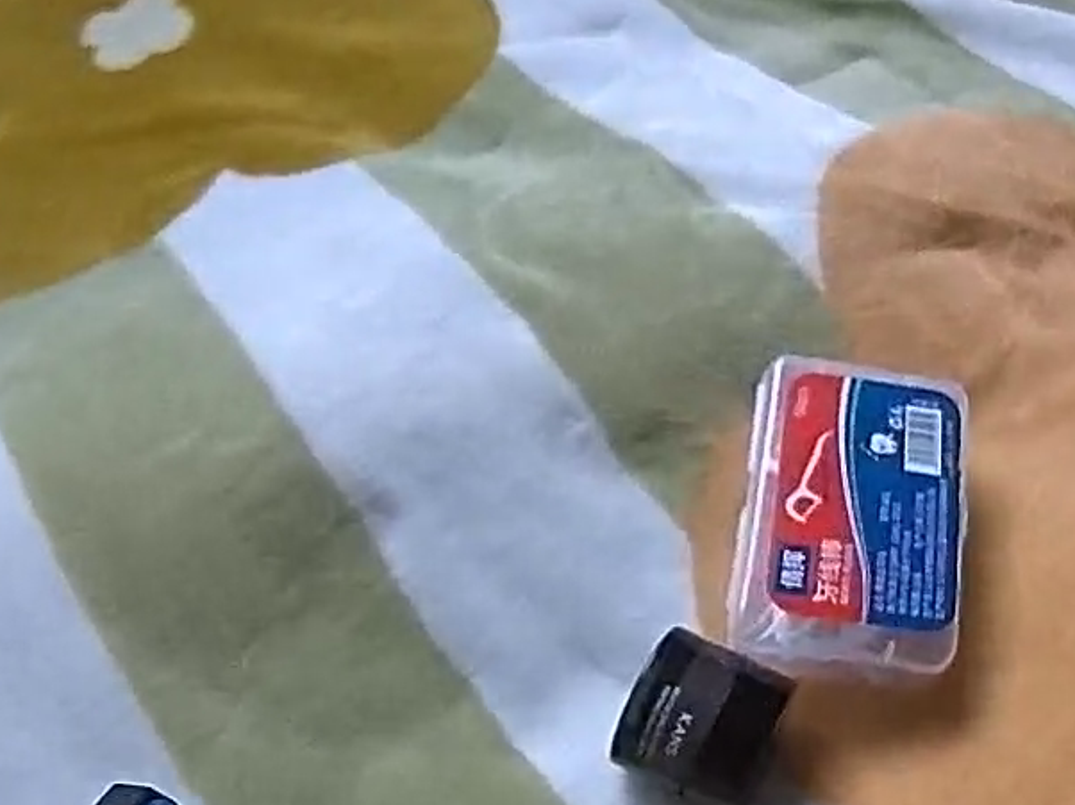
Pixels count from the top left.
Operator: Does the short black cylinder have a width above 2 centimeters? Return a boolean.
Robot: True
Operator: Toward which side of the image, left or right, must the short black cylinder move to be horizontally centred?
Robot: Left
